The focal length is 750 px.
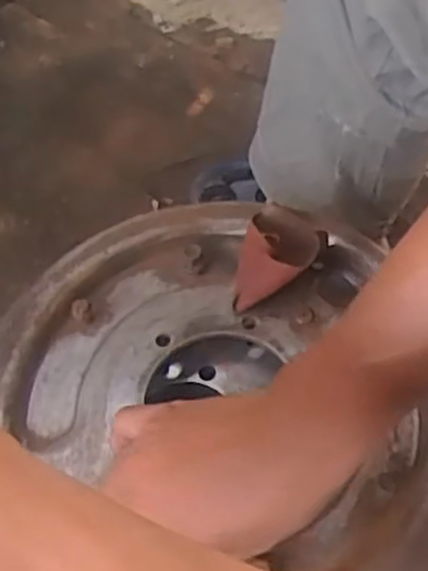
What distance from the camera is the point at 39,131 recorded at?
3.272 feet

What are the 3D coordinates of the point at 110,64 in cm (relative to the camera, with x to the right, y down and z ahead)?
(-14.7, -31.7, 105.8)

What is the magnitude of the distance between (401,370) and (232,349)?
0.711ft

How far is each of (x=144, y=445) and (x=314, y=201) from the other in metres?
0.369

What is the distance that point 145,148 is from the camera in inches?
37.68

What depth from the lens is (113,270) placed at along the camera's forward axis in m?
0.522

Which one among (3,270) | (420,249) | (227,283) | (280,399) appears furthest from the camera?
(3,270)

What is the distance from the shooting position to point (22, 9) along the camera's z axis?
114.1cm

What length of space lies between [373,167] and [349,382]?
1.086 ft

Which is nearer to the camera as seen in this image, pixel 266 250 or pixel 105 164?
pixel 266 250

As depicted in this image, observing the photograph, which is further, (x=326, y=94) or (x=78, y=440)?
(x=326, y=94)

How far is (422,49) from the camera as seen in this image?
0.449 meters

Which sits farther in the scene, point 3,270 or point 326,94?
point 3,270

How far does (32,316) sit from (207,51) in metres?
0.708

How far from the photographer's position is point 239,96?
1.015 metres

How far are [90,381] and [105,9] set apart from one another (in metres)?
0.850

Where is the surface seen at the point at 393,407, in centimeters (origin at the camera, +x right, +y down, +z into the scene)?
(7.4, 5.0, 31.5)

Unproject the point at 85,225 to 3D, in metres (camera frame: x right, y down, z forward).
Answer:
(-0.157, -0.074, 0.921)

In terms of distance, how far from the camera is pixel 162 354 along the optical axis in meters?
0.489

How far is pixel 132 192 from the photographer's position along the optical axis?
93.7 cm

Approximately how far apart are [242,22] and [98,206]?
0.403m

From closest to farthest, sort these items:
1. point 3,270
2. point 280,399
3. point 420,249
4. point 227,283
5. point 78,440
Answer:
point 420,249
point 280,399
point 78,440
point 227,283
point 3,270

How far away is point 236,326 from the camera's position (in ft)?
1.634
